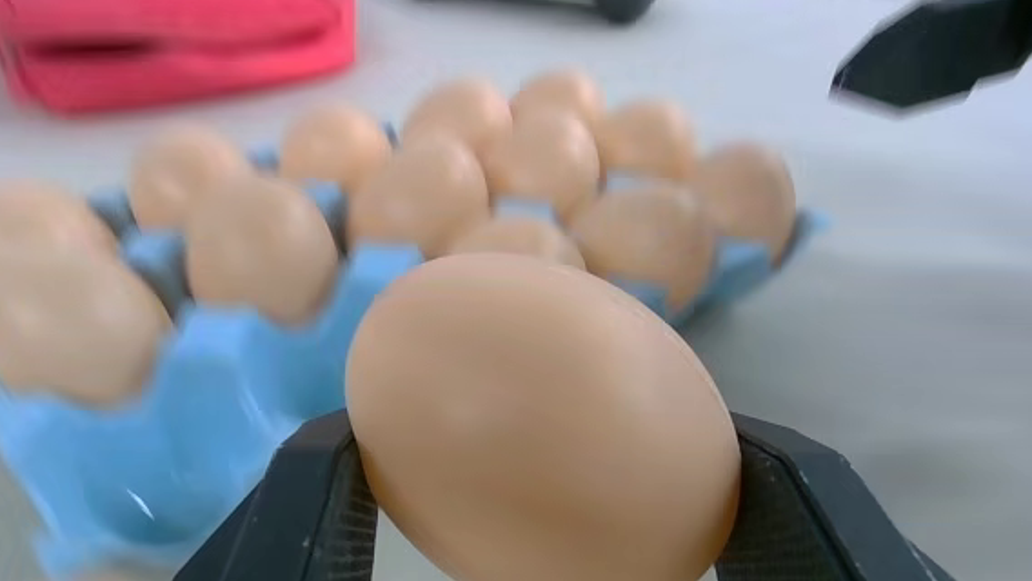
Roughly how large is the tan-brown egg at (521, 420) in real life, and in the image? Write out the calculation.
Physical size ≈ 4.9 cm
Endpoints: (375, 304), (706, 568)
Apparent size = √((706 - 375)² + (568 - 304)²) = 423 px
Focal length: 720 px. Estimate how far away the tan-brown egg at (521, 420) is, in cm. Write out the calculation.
Depth = focal length × physical size / apparent size = 720 × 4.9 / 423 = 8.3 cm
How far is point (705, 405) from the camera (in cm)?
8.2
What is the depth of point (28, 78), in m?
0.364
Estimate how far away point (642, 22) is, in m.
0.543
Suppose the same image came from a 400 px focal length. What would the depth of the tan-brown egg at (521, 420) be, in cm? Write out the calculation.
Depth = focal length × physical size / apparent size = 400 × 4.9 / 423 = 4.6 cm
